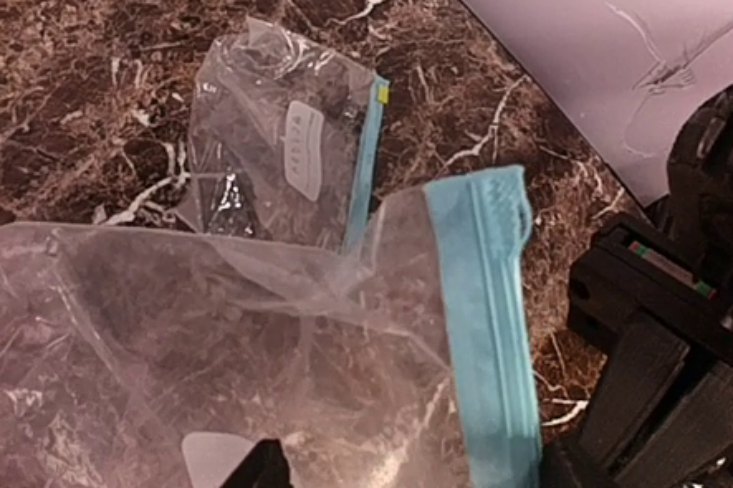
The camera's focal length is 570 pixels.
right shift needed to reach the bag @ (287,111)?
No.
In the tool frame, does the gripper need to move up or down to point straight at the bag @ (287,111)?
Down.
